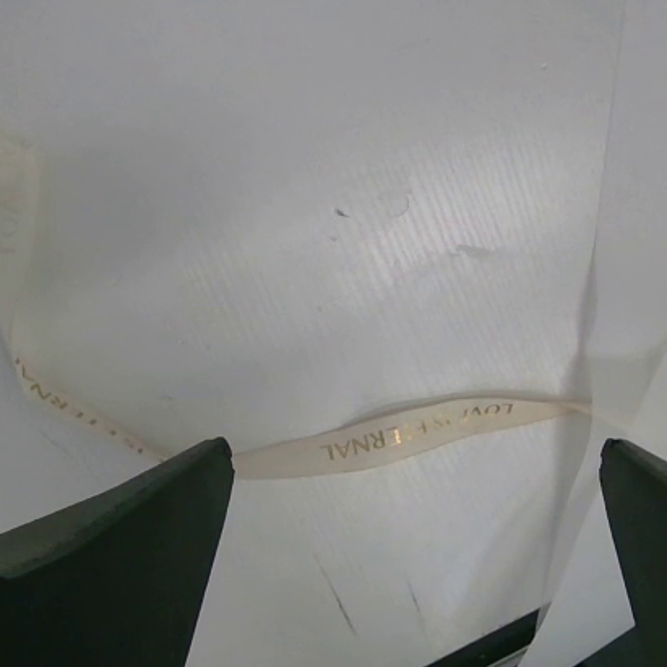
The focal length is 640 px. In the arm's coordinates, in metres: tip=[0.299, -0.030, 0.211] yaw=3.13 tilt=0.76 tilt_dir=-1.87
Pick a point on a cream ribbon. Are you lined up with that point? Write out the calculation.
Cream ribbon: at (378, 440)
Where the gripper would land if lowered straight down: (321, 354)
Gap right in the image ≈ 0.030 m
Gap up in the image ≈ -0.049 m
Image right, in the arm's axes = (cos(yaw), sin(yaw)) = (cos(3.13), sin(3.13)) = (-1.000, 0.012)
Image up, in the arm's axes = (-sin(yaw), cos(yaw)) = (-0.012, -1.000)
Move = gap right × image right + gap up × image up = 0.030 × (-1.000, 0.012) + (-0.049) × (-0.012, -1.000) = (-0.029, 0.049) m
Goal = tip + move = (0.299, -0.030) + (-0.029, 0.049) = (0.270, 0.019) m
Distance to move = √((-0.029)² + 0.049²) = 0.057 m
Lined up (within 0.02 m)? 0.057 ≥ 0.02, so no
